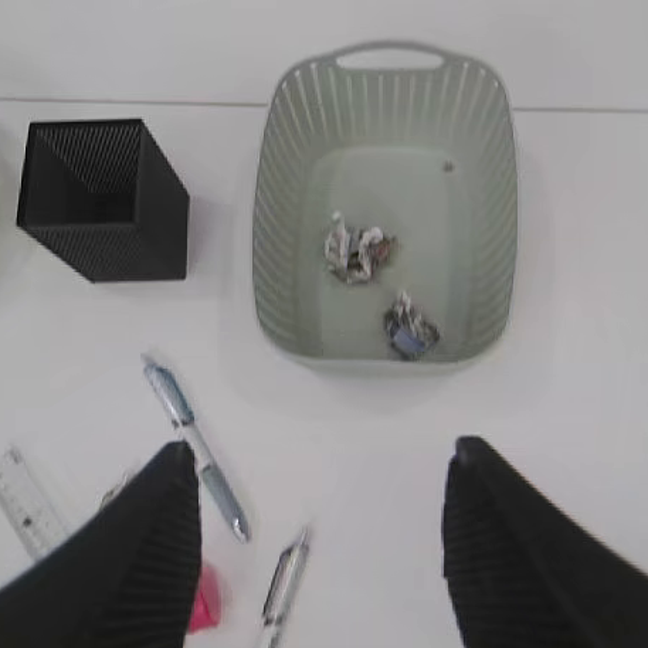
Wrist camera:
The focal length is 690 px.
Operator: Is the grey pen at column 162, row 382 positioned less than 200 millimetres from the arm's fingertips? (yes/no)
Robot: no
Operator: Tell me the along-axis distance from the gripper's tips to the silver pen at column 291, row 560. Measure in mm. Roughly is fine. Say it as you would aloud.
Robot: two hundred thirty-nine millimetres
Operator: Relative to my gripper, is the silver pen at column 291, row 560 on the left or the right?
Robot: left
